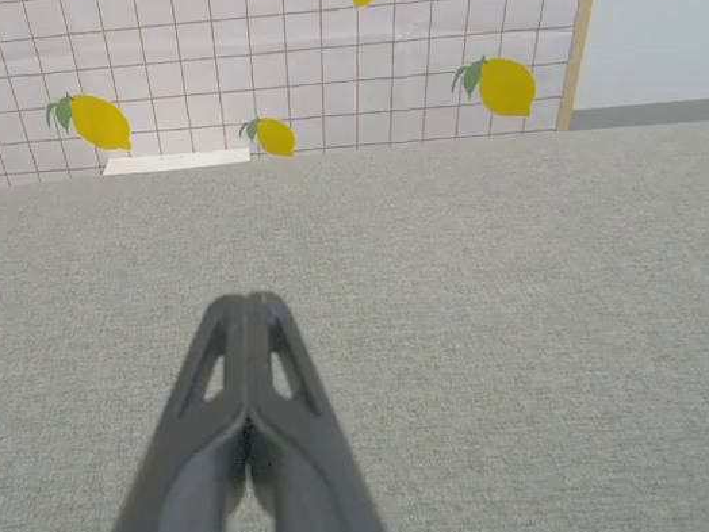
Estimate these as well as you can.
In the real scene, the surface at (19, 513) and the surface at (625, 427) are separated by 22.7 centimeters, point to point.
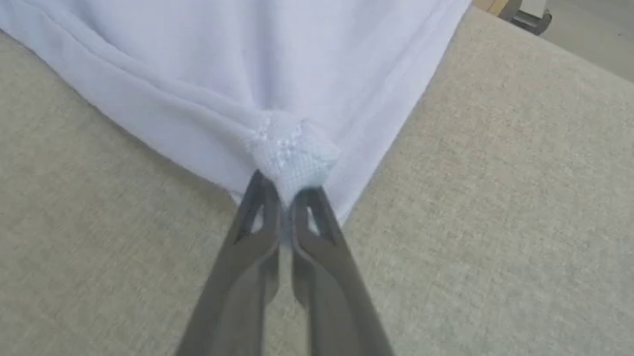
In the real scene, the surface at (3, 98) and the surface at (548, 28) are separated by 89.2 centimeters, point to point.
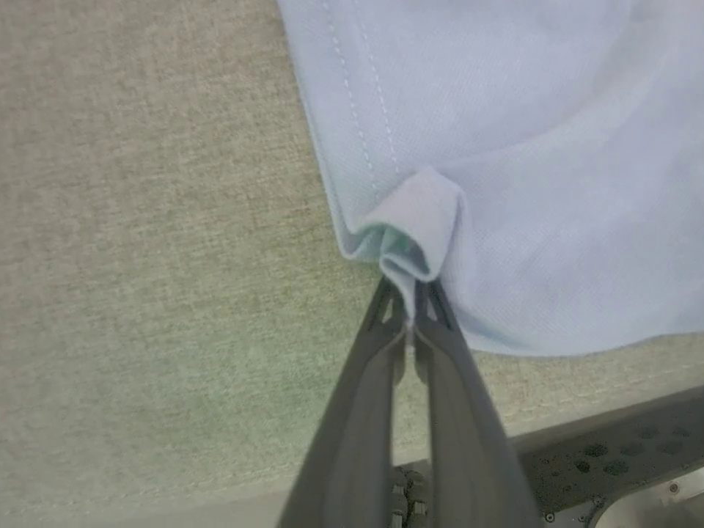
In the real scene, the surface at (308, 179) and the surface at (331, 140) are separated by 1.2 centimeters, point to point.
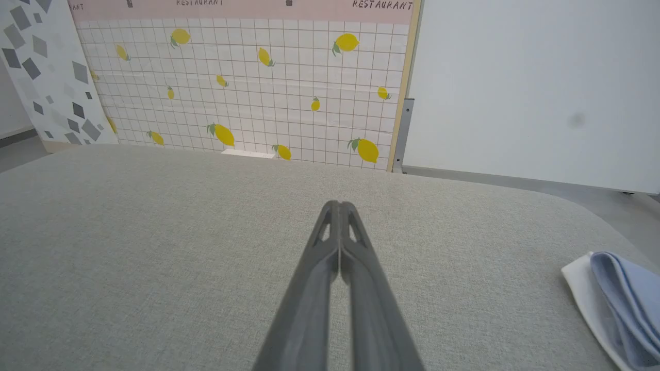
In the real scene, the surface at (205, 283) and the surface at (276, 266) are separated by 6.7 centimeters, point to point.
